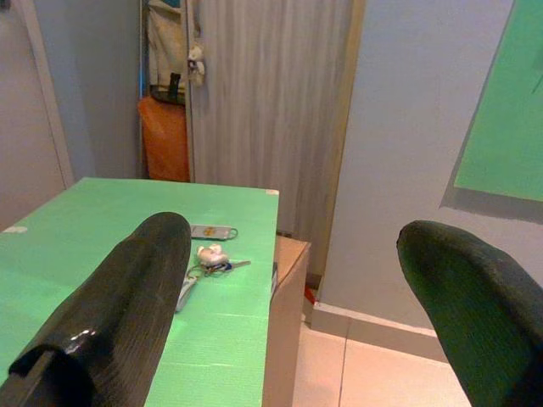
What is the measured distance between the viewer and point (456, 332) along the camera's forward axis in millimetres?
79

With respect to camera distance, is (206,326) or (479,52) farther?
(479,52)

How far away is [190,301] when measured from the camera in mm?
430

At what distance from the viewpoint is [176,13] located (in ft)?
4.022

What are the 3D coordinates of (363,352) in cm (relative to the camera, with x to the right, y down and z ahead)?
(27.3, 44.8, 105.0)

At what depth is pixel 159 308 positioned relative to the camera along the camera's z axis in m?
0.076

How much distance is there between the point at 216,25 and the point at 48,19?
44.5cm

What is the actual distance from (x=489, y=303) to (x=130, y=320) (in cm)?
6.8

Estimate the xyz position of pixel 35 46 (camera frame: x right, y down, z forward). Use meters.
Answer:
(-0.621, -0.415, 0.900)

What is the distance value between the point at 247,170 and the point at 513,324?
1.104 meters

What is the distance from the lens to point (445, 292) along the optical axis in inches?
3.25

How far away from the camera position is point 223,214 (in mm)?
666

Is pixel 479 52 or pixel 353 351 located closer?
pixel 479 52

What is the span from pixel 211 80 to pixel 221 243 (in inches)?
26.71

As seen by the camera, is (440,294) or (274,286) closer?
(440,294)

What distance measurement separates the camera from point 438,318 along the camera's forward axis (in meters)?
0.086

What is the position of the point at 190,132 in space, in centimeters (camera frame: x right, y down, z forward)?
(-27.5, -23.9, 114.8)

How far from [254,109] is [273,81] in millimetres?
102

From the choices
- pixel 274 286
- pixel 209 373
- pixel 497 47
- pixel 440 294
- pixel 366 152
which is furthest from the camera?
pixel 366 152

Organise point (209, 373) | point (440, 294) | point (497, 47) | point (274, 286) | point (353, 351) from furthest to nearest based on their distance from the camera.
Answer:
point (353, 351), point (497, 47), point (274, 286), point (209, 373), point (440, 294)

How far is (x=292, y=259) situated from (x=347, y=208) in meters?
0.372

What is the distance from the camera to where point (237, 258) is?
524 mm

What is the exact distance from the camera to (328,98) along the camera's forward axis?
1.002 m
